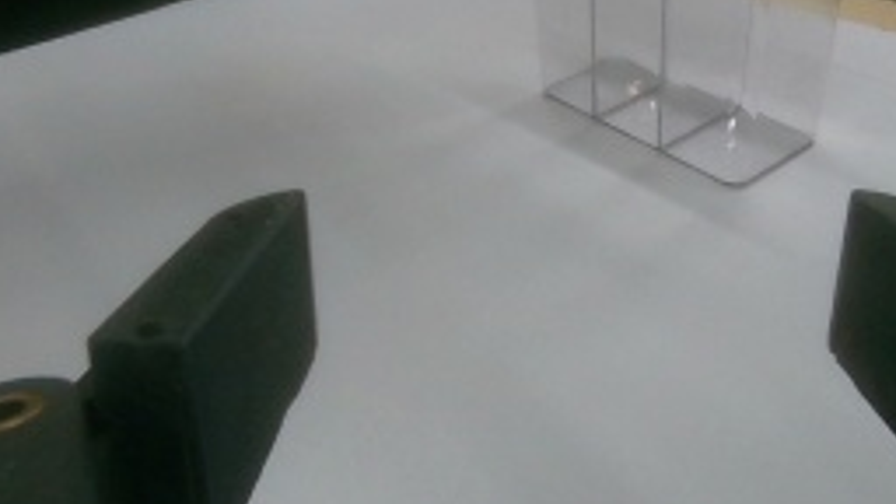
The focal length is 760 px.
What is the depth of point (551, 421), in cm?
22.7
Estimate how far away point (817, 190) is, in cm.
31.0
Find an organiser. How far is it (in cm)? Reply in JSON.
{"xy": [708, 33], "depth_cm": 28.8}
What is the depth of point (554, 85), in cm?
38.2
